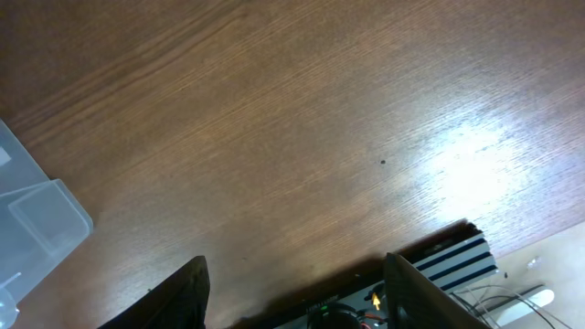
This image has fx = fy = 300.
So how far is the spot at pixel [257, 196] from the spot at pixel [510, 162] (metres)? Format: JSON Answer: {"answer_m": 0.286}
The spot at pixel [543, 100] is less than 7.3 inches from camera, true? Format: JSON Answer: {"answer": false}
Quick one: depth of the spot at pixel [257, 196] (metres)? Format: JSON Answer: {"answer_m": 0.341}
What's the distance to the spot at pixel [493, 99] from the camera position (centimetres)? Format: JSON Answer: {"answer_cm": 30.9}
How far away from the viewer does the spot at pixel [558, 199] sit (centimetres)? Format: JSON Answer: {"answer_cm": 34.0}
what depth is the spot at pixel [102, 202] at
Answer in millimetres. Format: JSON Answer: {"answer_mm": 344}
